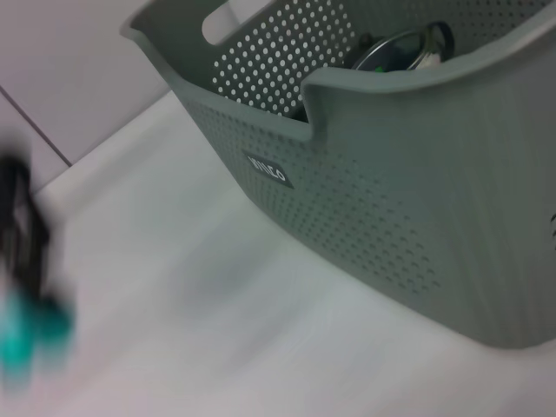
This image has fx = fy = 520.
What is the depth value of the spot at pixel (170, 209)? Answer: 57.9 cm.
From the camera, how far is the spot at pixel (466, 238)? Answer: 23.1 cm.
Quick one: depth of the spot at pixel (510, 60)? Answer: 16.7 cm.
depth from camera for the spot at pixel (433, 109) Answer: 18.3 cm.
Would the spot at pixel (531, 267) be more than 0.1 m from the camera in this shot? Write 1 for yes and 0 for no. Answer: 1
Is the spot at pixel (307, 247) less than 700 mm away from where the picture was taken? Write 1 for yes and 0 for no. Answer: 1
